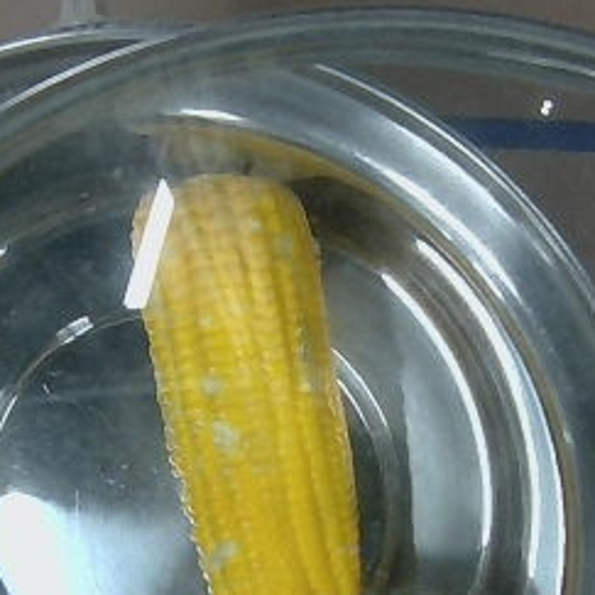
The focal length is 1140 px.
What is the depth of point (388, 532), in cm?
34.0
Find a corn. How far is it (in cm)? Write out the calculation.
Position in the image: (233, 304)
Endpoints: (165, 419), (336, 388)
Apparent size = √((336 − 165)² + (419 − 388)²) = 174 px
Real size ≈ 4.7 cm
Depth = focal length × real size / apparent size = 1140 × 4.7 / 174 = 30.8 cm
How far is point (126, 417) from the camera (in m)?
0.30
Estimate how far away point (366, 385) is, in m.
0.33
